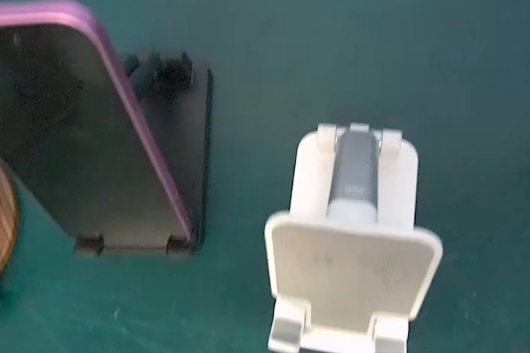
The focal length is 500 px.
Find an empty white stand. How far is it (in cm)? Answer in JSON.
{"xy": [350, 250], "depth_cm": 19.1}
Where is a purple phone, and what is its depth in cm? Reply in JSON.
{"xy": [58, 127], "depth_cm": 19.6}
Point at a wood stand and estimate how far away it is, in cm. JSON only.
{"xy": [1, 223], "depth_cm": 30.8}
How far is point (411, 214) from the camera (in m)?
0.27
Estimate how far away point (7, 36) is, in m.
0.16
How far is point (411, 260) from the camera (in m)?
0.19
